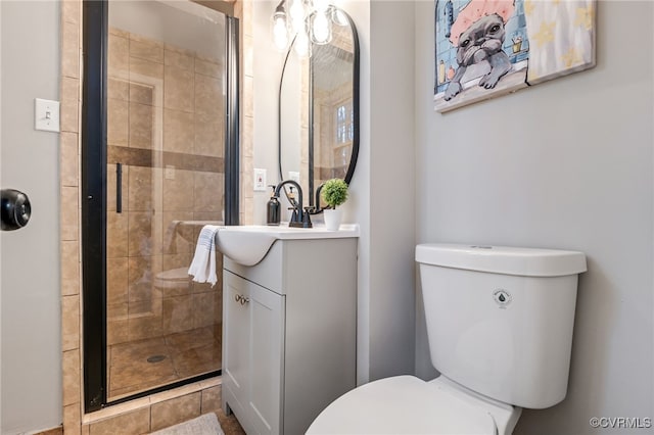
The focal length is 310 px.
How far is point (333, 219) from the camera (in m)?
1.172
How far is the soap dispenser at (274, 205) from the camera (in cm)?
154.2
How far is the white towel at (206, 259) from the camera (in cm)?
121.8
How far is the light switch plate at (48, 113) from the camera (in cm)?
116.1
